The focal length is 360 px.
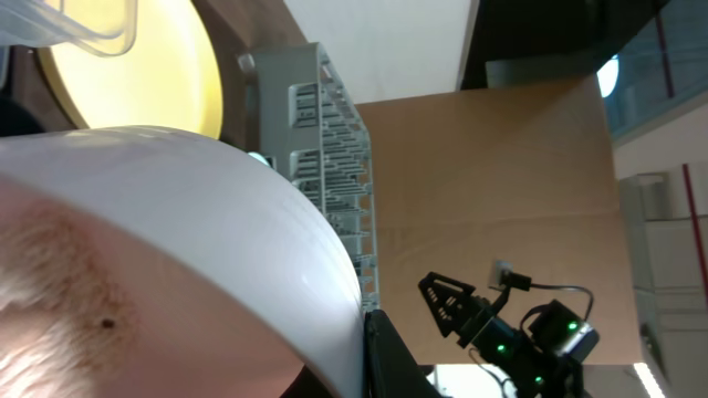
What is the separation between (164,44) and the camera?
327 mm

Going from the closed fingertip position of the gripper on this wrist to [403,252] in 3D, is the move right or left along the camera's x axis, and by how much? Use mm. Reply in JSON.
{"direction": "right", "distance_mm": 143}

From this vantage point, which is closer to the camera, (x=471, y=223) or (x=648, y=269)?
(x=471, y=223)

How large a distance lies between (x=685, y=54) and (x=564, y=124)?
1.756 metres

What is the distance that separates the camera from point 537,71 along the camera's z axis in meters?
1.073

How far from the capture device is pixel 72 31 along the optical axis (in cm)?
13.3

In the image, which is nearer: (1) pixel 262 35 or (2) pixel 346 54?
(1) pixel 262 35

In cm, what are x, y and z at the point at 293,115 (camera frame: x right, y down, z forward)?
(-8.7, -11.6, 49.3)

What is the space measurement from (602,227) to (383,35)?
2.675ft

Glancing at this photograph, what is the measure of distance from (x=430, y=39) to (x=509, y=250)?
63.5 cm

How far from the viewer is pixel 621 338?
98.9 cm

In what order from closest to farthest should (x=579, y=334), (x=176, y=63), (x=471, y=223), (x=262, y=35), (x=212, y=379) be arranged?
(x=212, y=379) → (x=176, y=63) → (x=579, y=334) → (x=262, y=35) → (x=471, y=223)

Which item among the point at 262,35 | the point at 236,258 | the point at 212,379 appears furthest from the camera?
the point at 262,35

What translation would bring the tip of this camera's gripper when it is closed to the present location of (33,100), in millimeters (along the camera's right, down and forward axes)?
(-193, -94, 118)

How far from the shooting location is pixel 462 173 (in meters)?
1.103

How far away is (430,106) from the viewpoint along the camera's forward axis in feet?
3.740

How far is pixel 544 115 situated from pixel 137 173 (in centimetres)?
122.4

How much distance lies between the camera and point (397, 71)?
100.8 centimetres

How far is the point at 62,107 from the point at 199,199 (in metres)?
0.241

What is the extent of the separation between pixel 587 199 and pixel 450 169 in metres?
0.403

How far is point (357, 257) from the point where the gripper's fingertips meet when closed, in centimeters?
81.3

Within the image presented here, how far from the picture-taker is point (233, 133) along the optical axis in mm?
447

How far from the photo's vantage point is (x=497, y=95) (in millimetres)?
1117

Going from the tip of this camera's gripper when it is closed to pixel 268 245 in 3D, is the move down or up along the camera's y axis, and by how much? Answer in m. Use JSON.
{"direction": "up", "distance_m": 0.025}

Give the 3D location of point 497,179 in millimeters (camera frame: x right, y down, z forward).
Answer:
(425, -61, 1086)

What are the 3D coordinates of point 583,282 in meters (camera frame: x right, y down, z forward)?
(0.647, 0.236, 1.018)

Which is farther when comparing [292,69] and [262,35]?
[262,35]
